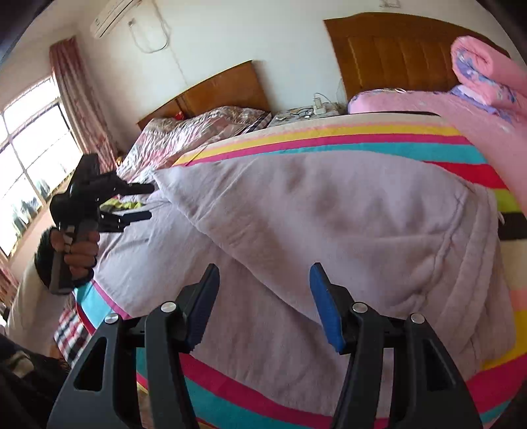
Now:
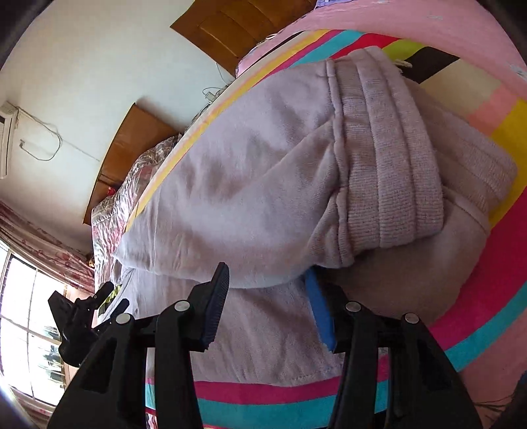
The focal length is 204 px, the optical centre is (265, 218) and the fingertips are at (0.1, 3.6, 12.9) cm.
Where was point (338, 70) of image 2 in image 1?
[468, 202]
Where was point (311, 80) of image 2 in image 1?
[449, 195]
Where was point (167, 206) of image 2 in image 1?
[251, 181]
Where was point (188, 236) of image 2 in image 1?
[260, 226]
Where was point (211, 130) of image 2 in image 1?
[344, 156]
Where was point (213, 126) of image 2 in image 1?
[346, 153]
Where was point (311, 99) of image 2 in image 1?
[441, 210]
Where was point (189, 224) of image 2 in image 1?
[269, 216]
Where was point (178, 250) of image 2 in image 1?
[242, 230]
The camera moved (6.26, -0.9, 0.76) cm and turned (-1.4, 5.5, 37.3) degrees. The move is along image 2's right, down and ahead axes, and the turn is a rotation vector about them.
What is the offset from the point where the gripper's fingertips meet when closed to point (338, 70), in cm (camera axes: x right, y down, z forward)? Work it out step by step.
In image 1: (468, 202)
Lens distortion: too large to triangulate
Depth ≈ 12.7 cm
Right of the camera ≈ 6.0 cm
Down from the camera ≈ -12.3 cm
Offset = (right, down, depth) - fingertips = (6.0, -12.3, 12.7) - (0.1, 3.6, 12.9) = (5.9, -15.9, -0.2) cm
Between the fingers? no
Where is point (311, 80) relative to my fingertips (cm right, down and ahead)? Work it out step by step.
In image 1: (449, 195)
Lens distortion: too large to triangulate
Depth ≈ 13.9 cm
Right of the camera ≈ 3.9 cm
Down from the camera ≈ -11.6 cm
Offset = (right, down, depth) - fingertips = (3.9, -11.6, 13.9) - (0.1, 3.6, 12.9) = (3.8, -15.2, 1.0) cm
Between the fingers? no
